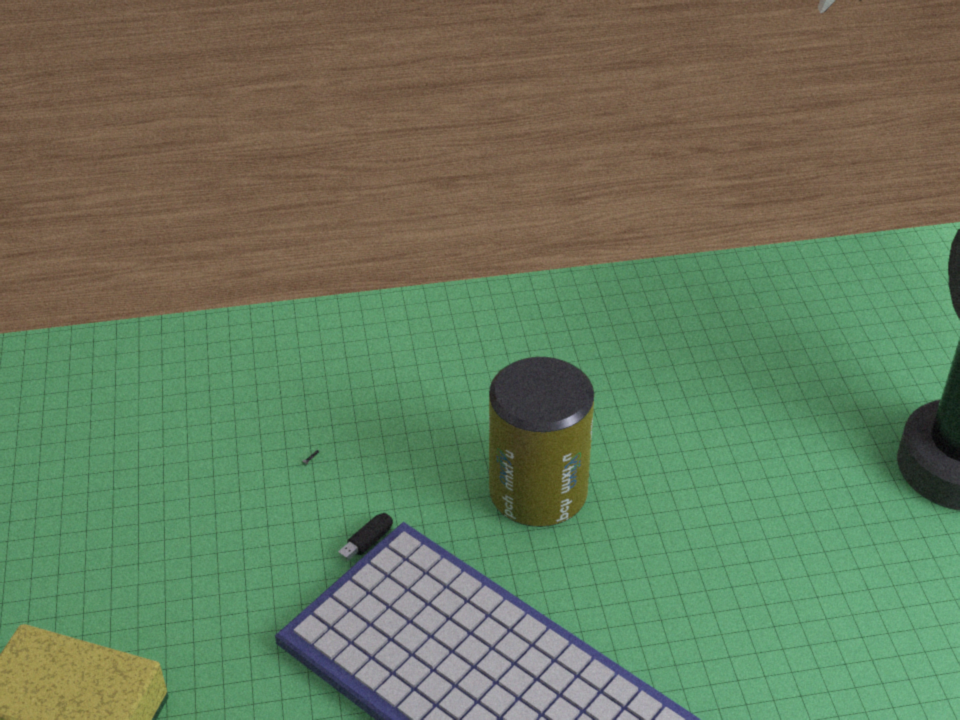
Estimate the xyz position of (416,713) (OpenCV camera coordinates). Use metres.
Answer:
(-0.041, 0.227, 0.917)

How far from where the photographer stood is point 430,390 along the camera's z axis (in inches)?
45.40

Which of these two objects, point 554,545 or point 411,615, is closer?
point 411,615

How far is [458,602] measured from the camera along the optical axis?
980 millimetres

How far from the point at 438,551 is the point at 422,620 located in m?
0.063

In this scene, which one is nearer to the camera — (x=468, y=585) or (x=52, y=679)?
(x=52, y=679)

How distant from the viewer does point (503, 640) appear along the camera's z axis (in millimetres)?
957

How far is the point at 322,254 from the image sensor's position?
2758 millimetres

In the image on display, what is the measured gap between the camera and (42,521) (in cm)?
105.7

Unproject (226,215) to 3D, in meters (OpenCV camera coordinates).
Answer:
(-0.507, -0.289, 2.848)

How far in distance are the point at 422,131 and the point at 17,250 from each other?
0.872 meters

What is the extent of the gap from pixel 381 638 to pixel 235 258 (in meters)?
1.877

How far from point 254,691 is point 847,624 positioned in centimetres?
40.8

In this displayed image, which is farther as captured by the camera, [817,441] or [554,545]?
[817,441]

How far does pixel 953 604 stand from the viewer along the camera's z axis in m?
0.997

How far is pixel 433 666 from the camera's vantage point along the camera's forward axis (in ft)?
3.094

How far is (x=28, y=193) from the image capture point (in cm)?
290.5

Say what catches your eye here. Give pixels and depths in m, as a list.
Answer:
- can (540, 440): 0.980 m
